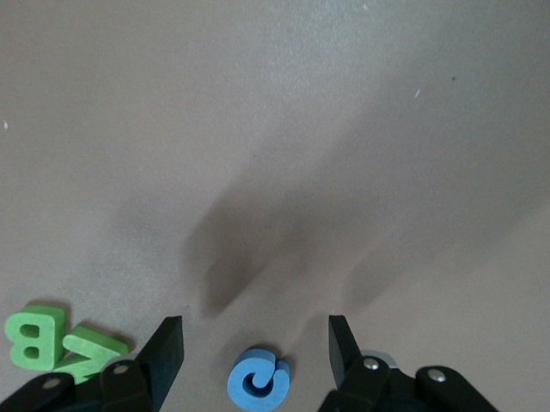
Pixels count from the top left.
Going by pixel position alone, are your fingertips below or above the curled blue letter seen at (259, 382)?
above
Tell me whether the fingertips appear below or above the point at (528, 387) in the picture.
above
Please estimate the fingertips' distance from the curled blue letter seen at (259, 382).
3.4 cm
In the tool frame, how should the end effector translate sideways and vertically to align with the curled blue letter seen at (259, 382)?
right 0.1 cm; down 3.3 cm
